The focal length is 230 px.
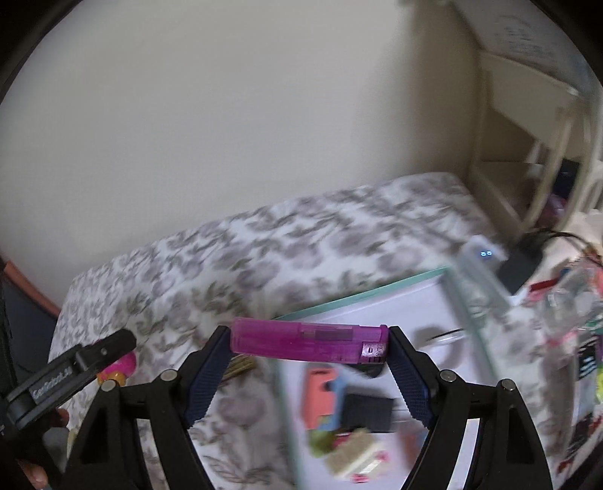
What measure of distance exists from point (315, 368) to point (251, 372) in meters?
0.081

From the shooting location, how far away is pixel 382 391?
213 mm

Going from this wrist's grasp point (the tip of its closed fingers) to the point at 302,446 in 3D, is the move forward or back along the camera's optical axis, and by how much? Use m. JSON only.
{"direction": "forward", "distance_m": 0.065}

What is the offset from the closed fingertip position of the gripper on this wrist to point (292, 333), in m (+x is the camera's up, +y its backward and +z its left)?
(0.005, 0.022, 0.008)

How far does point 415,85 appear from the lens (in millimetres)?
277

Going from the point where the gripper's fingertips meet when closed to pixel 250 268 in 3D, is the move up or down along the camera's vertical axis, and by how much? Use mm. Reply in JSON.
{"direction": "up", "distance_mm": 32}

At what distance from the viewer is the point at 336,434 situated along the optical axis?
0.187m

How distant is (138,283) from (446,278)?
571mm

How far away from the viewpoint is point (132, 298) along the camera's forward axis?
394 mm

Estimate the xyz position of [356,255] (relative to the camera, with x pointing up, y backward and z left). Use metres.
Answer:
(0.015, -0.327, -0.073)

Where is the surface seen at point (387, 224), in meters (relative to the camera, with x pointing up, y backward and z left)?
(0.065, -0.346, -0.129)

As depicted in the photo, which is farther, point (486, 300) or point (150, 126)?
point (150, 126)

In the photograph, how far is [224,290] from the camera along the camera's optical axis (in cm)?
34.6

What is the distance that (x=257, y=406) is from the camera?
0.770 feet

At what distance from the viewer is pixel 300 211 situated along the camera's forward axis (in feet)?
1.340

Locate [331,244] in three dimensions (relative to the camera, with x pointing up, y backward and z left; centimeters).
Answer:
(3.2, -34.9, -3.8)

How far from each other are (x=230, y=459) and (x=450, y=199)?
522 mm

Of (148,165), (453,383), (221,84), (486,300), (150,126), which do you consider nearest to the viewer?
(453,383)

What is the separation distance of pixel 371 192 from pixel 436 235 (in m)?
0.148

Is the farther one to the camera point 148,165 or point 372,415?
point 148,165

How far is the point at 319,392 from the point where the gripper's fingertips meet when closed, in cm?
12.6

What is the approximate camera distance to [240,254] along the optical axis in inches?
15.03

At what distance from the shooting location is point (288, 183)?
16.83 inches

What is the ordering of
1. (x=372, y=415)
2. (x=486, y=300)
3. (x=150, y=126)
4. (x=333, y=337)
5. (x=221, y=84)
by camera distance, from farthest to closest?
1. (x=150, y=126)
2. (x=221, y=84)
3. (x=486, y=300)
4. (x=372, y=415)
5. (x=333, y=337)

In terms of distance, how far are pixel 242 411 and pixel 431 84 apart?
1.905 feet

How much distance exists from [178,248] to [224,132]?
0.258m

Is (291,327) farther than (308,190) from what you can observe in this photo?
No
